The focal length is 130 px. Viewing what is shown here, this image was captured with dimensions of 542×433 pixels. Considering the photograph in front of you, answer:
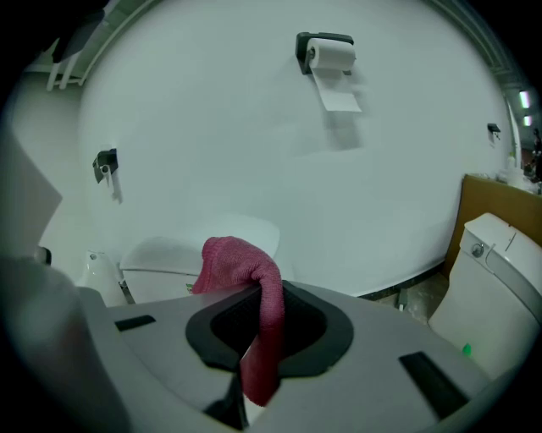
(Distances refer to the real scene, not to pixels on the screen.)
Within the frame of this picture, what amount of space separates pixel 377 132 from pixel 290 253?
0.513 m

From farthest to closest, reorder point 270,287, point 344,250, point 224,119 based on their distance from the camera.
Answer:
1. point 344,250
2. point 224,119
3. point 270,287

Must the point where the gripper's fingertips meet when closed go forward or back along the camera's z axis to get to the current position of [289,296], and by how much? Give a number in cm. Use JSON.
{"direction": "back", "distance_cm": 2.4}

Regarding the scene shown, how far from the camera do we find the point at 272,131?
337mm

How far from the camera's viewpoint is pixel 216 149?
1.207 ft

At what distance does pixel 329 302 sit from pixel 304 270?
0.453m

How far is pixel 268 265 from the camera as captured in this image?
100 millimetres

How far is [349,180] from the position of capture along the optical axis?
0.359 m

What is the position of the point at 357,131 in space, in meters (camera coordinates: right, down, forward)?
(0.263, -0.265, 0.306)

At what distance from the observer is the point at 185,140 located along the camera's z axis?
0.362 m

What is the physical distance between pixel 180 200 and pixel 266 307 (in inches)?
20.48

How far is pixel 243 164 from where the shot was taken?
1.237ft

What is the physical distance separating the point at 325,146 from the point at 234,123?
0.948 feet

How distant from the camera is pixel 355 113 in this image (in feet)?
0.946

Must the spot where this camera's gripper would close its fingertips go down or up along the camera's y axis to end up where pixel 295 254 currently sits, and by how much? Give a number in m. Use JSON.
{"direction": "down", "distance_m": 0.086}

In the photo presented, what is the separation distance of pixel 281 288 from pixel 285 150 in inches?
14.41

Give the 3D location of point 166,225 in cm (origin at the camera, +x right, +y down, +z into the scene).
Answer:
(-48.4, 3.6, 48.8)

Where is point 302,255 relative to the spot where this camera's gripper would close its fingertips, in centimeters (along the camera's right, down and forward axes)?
(12.0, 9.0, 35.2)

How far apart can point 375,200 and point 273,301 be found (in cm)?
46.5

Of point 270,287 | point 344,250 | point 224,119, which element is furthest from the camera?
point 344,250

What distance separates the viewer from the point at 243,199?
1.357 ft

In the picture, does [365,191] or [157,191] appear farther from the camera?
[157,191]

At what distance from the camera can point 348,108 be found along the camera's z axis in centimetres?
26.4

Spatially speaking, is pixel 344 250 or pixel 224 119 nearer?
pixel 224 119

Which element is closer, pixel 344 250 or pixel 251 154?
pixel 251 154

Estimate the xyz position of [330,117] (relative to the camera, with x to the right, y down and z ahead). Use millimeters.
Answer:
(174, -297, 305)

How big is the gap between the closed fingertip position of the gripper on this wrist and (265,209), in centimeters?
32.1
